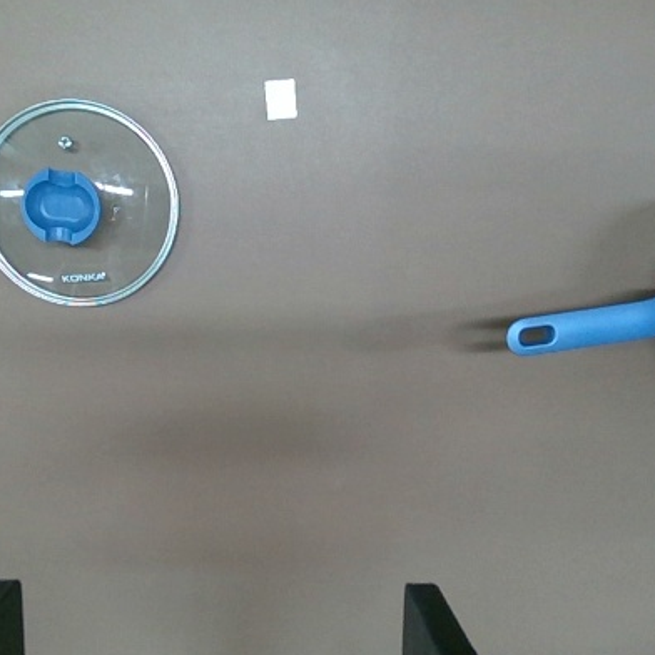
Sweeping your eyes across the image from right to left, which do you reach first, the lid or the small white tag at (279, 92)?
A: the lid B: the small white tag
B
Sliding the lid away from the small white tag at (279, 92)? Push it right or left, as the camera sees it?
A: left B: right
A
